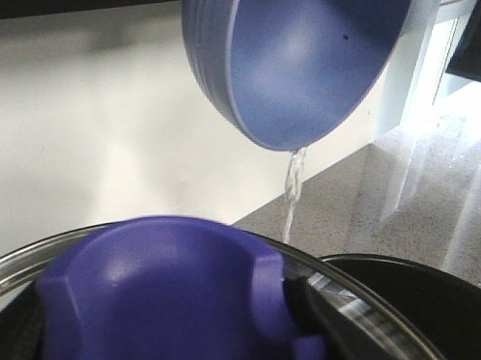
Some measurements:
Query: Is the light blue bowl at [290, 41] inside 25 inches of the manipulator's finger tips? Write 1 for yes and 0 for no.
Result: 1
